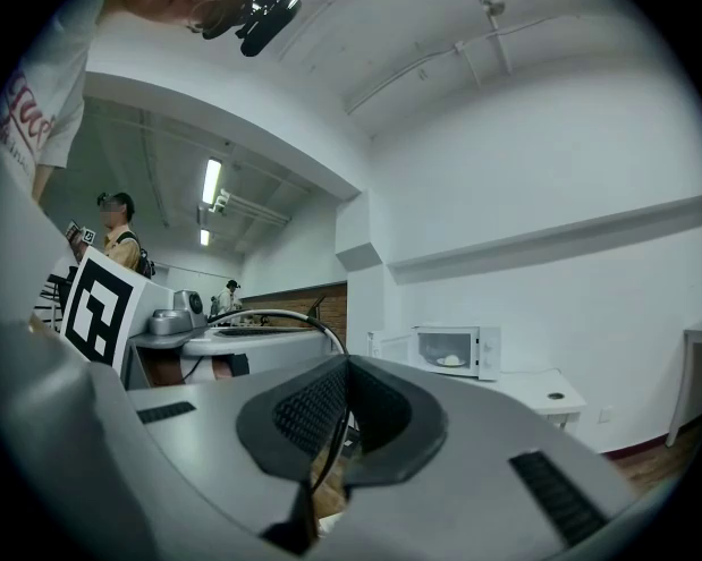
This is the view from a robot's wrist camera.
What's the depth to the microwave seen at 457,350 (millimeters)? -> around 765 mm
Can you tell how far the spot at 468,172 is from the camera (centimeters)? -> around 92.9 cm
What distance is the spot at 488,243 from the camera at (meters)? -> around 0.852 m
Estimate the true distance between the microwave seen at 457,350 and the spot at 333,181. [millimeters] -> around 1503 mm
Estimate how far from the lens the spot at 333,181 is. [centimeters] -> around 133.5 cm
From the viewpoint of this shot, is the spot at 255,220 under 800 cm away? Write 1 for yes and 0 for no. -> 1
